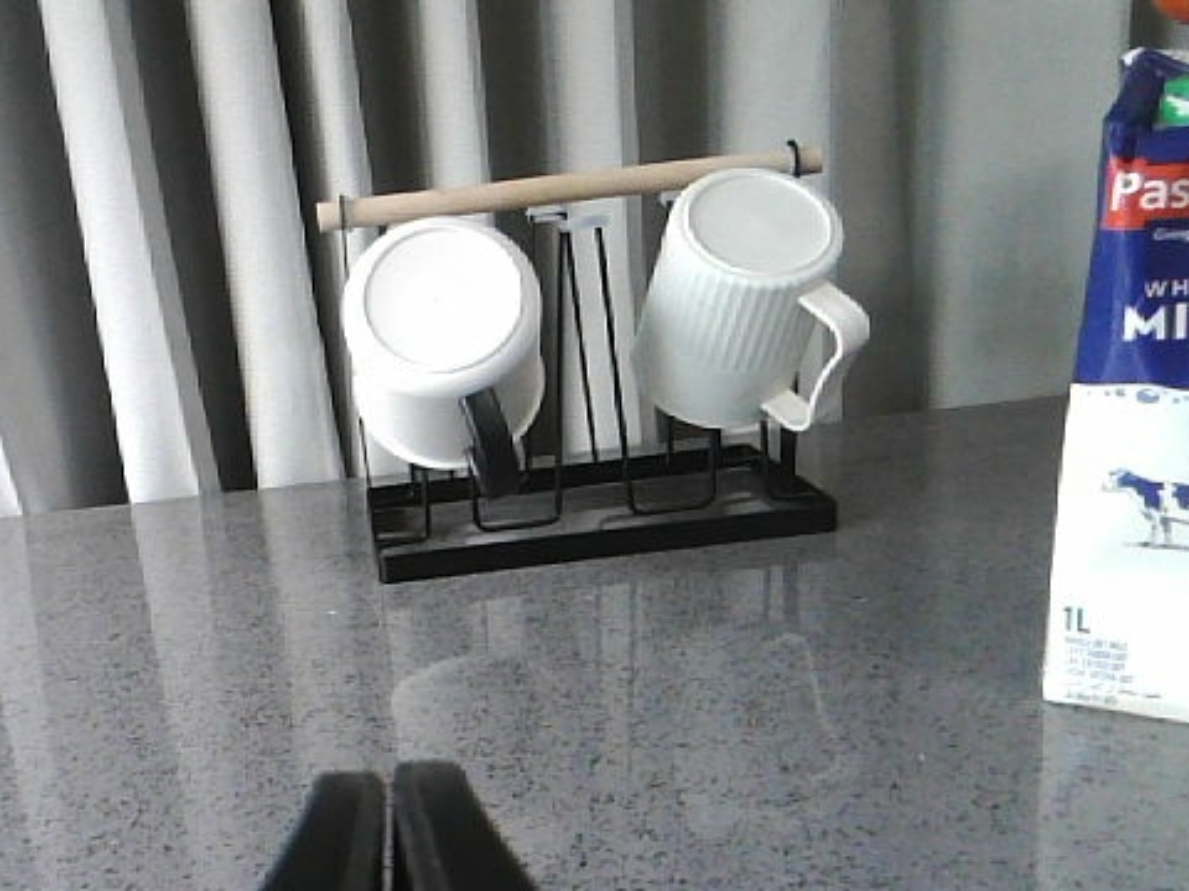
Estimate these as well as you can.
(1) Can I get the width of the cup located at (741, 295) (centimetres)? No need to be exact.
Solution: 10 centimetres
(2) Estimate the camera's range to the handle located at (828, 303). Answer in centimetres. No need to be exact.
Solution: 53 centimetres
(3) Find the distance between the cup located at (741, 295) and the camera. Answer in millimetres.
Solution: 534 millimetres
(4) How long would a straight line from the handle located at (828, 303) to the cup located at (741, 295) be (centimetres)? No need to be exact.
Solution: 4 centimetres
